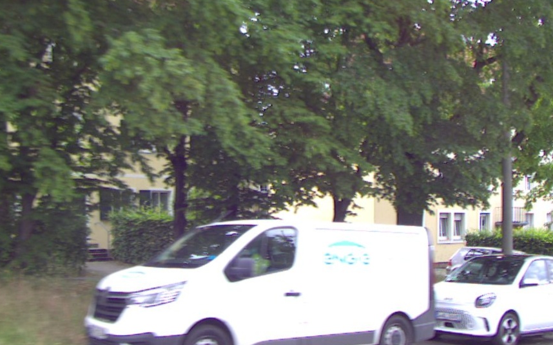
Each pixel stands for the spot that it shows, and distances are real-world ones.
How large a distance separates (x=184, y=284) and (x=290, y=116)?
222 inches

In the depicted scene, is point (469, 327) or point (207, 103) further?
point (469, 327)

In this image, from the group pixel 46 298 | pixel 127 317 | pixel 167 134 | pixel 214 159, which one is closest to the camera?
pixel 127 317

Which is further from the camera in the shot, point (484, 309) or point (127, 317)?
point (484, 309)

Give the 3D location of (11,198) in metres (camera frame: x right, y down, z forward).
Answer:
(-5.54, 0.49, 12.82)

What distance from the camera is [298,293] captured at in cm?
805

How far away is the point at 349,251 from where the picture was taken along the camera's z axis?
8611 millimetres

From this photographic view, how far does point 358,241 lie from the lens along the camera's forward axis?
875cm

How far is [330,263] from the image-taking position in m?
8.42

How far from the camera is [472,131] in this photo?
13647 millimetres

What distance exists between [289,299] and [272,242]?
1.14 m

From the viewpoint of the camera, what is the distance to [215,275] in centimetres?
731

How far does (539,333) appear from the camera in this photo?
1208 centimetres

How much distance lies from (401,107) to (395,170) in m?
4.27

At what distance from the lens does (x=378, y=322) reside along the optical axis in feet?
28.9

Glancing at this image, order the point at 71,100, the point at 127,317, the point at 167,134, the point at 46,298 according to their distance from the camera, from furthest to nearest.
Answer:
1. the point at 71,100
2. the point at 46,298
3. the point at 167,134
4. the point at 127,317

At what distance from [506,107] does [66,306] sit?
947 cm

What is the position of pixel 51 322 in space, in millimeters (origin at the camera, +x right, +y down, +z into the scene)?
(-3549, 2256, 9522)

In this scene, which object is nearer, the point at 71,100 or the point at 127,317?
the point at 127,317

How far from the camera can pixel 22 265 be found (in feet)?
41.3

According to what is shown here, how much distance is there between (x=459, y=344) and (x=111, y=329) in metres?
6.15

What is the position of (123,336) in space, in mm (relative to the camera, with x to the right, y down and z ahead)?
(-1713, 1758, 6842)

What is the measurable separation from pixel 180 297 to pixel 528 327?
7.27 m
